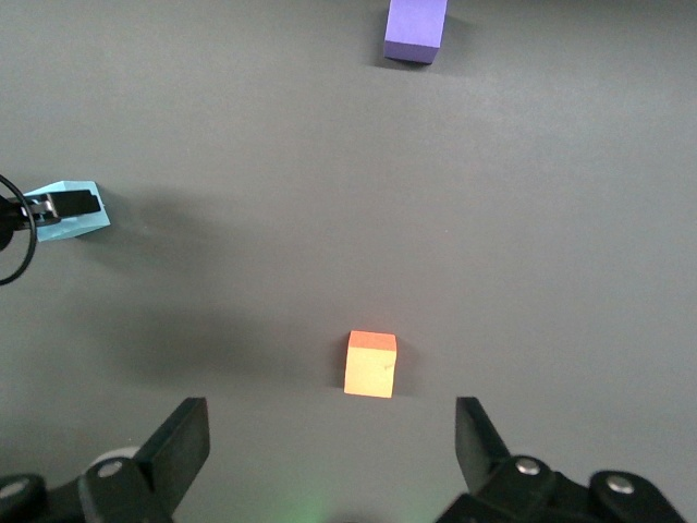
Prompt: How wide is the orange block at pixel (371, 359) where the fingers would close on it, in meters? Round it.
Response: It's about 0.06 meters across.

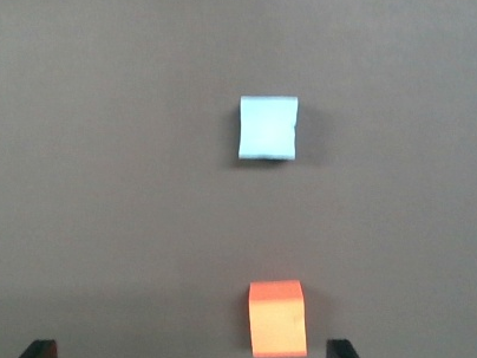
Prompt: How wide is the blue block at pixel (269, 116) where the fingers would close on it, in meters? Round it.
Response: It's about 0.06 meters across.

